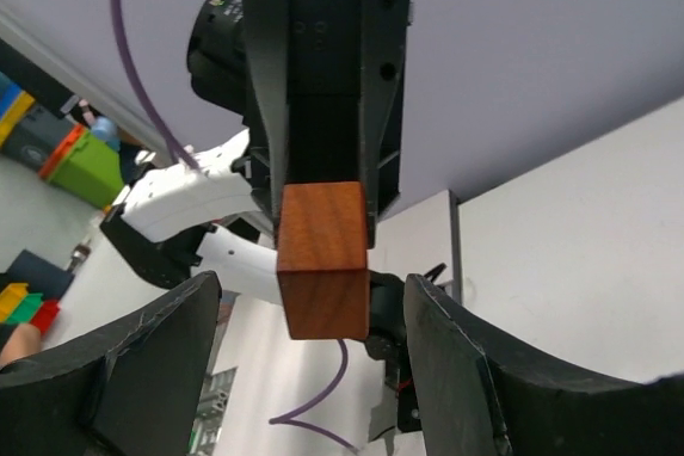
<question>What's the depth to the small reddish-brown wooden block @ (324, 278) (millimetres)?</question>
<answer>It's about 150 millimetres away.</answer>
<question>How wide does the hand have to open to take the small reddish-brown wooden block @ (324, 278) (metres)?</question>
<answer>Just about 0.029 metres.</answer>
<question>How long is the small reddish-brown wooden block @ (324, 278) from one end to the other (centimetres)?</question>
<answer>It measures roughly 5.7 centimetres.</answer>
